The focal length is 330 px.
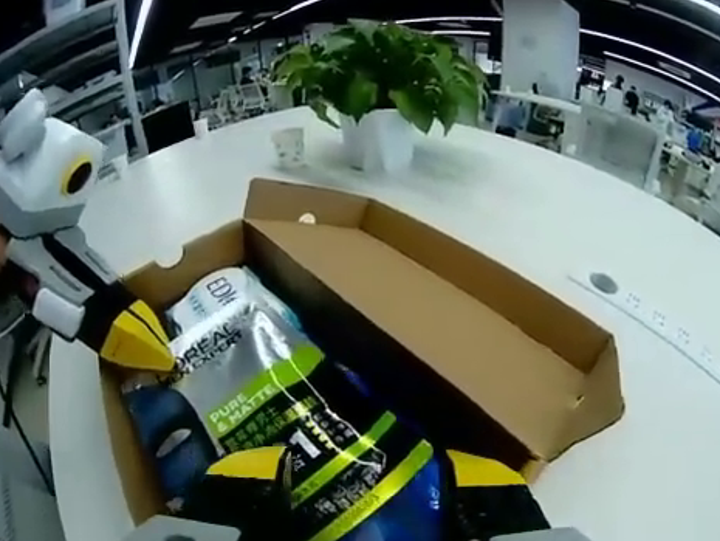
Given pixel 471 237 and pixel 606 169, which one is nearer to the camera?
pixel 471 237

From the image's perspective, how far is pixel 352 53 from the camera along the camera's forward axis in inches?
17.29

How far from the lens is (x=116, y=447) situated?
0.111m

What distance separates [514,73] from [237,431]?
5653 mm

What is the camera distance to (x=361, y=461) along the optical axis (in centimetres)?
12.5

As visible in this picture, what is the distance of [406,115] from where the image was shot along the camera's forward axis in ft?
1.583

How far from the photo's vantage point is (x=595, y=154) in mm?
1333

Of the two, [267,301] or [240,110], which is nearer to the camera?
[267,301]

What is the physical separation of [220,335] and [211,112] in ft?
19.276

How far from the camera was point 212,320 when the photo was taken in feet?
0.696

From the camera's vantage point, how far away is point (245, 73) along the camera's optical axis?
17.236 feet

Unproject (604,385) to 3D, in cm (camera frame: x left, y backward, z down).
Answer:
(-13.1, -13.1, 5.8)

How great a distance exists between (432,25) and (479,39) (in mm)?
922

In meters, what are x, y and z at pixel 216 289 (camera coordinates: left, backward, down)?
(0.117, -0.248, 0.014)

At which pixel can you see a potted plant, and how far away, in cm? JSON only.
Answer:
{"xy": [384, 96], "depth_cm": 48.6}

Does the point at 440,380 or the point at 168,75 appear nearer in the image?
the point at 440,380

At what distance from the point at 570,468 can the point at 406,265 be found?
227 mm

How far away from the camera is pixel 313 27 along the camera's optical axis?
17.002 ft
